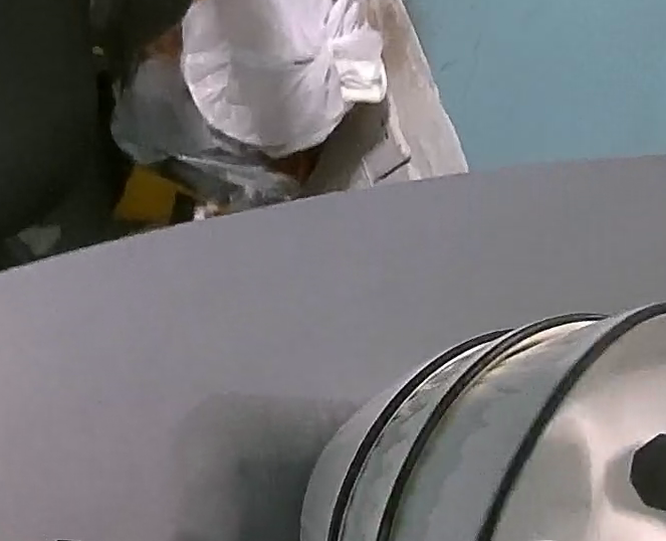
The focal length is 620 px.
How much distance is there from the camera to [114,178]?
71.6 centimetres

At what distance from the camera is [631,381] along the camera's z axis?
0.446 feet

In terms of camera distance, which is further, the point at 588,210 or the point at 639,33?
the point at 639,33

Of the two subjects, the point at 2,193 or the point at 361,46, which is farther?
the point at 361,46

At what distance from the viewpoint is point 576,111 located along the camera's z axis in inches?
17.36

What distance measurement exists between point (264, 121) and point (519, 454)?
0.561 meters

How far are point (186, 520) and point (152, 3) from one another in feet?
0.766

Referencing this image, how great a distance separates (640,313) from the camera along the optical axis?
3.77 inches

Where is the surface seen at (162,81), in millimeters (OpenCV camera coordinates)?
(-173, -201, 608)

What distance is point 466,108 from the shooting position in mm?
554

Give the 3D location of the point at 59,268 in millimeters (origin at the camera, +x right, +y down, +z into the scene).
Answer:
(-75, -2, 160)

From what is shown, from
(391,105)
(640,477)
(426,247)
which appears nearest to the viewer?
(640,477)

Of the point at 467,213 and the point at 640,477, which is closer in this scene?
the point at 640,477

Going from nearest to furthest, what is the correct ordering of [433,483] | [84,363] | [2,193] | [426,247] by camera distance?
[433,483] < [84,363] < [426,247] < [2,193]

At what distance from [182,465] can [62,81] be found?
1.071 feet

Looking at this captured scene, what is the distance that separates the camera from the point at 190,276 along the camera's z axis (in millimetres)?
174

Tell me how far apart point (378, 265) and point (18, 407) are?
11.7cm

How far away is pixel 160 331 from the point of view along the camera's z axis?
16.7cm

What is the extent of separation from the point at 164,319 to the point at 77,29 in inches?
12.80

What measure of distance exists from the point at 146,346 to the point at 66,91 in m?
0.297

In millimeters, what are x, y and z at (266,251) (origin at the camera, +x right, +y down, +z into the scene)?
(-20, -6, 185)

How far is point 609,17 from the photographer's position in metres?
0.385

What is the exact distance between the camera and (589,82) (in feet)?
1.381
